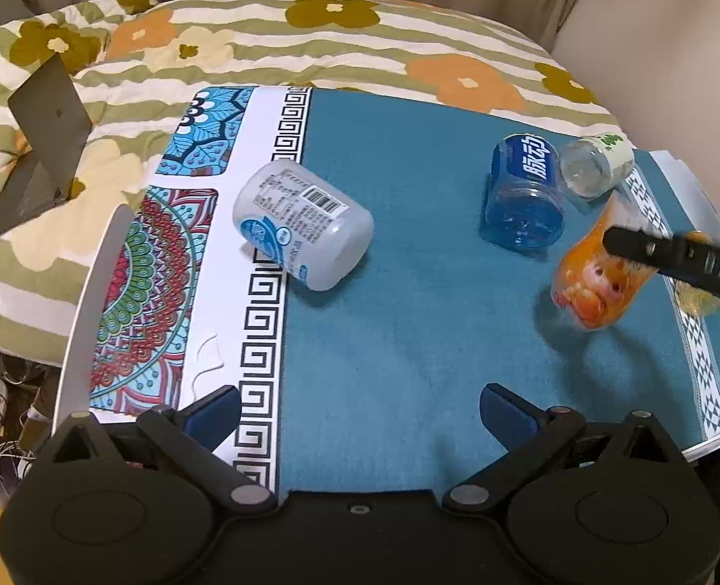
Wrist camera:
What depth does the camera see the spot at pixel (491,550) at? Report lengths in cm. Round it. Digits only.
5
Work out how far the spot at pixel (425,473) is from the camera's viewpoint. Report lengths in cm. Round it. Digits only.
20
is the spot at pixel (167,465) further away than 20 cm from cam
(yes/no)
No
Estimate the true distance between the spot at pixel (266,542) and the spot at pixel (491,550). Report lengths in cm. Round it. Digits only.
4
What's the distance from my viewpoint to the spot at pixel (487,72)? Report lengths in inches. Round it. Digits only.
31
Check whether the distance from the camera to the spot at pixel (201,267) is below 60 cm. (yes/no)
Yes
